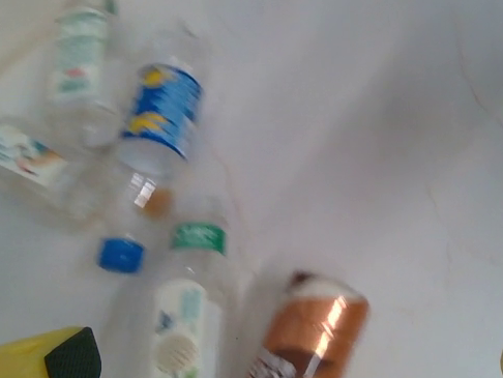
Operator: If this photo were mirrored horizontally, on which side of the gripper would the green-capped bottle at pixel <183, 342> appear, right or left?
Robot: right
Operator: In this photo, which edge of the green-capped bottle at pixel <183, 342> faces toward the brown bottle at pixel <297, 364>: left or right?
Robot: right
